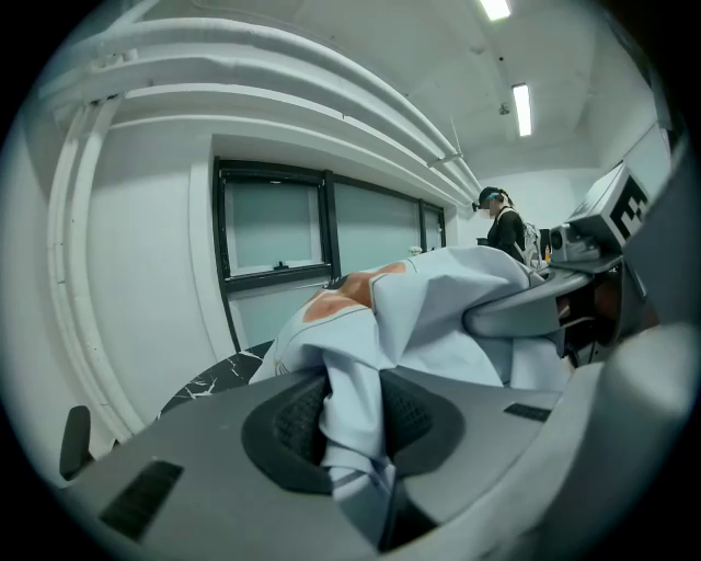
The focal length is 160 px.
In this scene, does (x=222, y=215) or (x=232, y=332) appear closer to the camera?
(x=222, y=215)

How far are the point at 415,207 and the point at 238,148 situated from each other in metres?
2.322

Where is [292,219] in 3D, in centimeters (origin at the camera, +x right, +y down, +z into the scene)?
(-44.3, -47.6, 124.5)

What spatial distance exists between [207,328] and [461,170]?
9.439 ft

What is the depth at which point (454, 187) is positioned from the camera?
2302mm

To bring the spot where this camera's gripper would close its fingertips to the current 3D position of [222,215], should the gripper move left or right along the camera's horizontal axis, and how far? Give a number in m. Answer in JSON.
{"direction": "left", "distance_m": 0.823}

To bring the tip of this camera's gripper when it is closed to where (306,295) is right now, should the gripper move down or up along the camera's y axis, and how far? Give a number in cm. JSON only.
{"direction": "down", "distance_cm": 8.3}

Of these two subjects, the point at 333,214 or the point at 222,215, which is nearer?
the point at 222,215

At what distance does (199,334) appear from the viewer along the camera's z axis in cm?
65.0

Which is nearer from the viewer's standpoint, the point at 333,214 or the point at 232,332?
the point at 232,332

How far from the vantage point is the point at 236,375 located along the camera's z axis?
385 millimetres

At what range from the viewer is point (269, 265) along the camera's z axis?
3.855 feet

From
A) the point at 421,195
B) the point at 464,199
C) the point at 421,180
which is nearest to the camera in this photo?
the point at 421,180

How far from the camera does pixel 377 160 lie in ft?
4.312

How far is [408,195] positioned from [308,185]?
147.6 centimetres

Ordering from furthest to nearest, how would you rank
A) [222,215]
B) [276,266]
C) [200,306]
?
[276,266]
[222,215]
[200,306]

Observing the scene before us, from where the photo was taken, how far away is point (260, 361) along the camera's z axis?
0.465 metres

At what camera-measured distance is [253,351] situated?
1.707ft

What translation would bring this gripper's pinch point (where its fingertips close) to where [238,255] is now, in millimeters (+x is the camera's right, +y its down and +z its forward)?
(-778, -216, 918)

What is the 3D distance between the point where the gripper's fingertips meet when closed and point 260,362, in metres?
0.502

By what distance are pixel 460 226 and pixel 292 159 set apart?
3.252 meters

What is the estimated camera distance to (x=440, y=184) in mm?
2094

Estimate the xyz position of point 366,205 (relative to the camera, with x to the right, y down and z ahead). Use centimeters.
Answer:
(19.2, -79.2, 168.4)

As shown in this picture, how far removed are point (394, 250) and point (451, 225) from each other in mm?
1712

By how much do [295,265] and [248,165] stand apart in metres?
0.831

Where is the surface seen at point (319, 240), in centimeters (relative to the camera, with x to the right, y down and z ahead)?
(-25.4, -33.7, 140.9)

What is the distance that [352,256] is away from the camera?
1.615 meters
